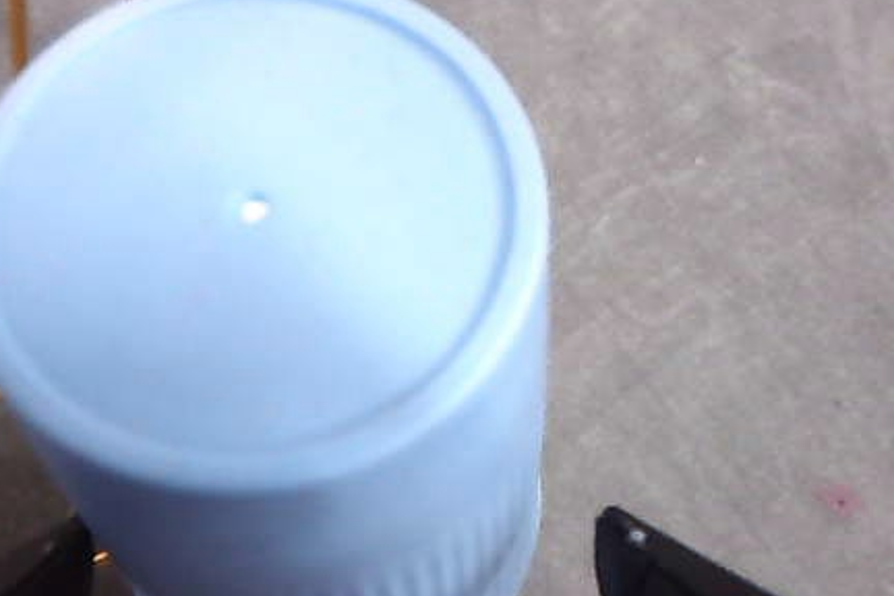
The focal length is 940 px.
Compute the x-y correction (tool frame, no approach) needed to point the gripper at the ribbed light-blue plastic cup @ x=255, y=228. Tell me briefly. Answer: About 0.8 centimetres to the left and 5.2 centimetres up.
